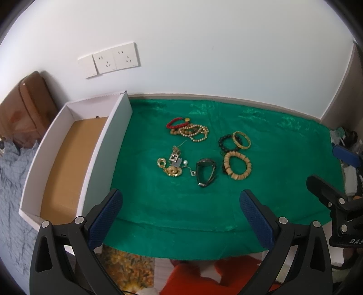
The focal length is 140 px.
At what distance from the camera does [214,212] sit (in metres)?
0.300

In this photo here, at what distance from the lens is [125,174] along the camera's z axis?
360mm

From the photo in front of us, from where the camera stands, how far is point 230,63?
14.51 inches

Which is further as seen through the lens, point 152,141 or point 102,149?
point 152,141

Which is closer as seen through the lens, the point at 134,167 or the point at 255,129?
the point at 134,167

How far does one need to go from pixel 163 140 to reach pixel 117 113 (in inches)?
6.37

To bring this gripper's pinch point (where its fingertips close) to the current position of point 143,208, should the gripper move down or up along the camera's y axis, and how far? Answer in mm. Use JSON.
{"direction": "down", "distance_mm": 104}

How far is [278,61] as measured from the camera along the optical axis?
0.317m

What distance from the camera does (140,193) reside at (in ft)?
1.080

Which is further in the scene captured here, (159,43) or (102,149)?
(159,43)

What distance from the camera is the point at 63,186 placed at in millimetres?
327

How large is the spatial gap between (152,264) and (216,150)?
985 millimetres

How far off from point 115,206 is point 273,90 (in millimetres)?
581

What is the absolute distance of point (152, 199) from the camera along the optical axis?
1.055 feet

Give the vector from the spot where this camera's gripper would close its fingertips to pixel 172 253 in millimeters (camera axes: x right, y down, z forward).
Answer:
(-18, 193, 120)

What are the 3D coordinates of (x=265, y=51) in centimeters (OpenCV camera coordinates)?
(27.4, -31.9, 30.5)

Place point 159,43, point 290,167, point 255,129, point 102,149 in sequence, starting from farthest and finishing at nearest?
point 255,129, point 290,167, point 159,43, point 102,149

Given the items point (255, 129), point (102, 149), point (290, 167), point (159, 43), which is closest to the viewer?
point (102, 149)

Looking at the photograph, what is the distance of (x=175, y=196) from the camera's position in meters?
0.326

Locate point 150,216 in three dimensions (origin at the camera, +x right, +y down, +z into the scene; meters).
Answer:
(-0.071, 0.152, 0.296)

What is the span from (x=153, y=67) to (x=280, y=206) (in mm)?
576

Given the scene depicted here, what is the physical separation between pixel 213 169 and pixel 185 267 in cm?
69.7

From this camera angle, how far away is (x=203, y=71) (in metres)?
0.406

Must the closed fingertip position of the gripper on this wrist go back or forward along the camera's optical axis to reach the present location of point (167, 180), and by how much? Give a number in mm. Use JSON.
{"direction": "forward", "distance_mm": 219}

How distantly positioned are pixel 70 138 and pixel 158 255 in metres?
0.522

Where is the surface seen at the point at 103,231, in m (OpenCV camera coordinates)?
(-0.049, 0.051, 0.068)

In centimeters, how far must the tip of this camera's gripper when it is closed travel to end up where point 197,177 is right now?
21.9
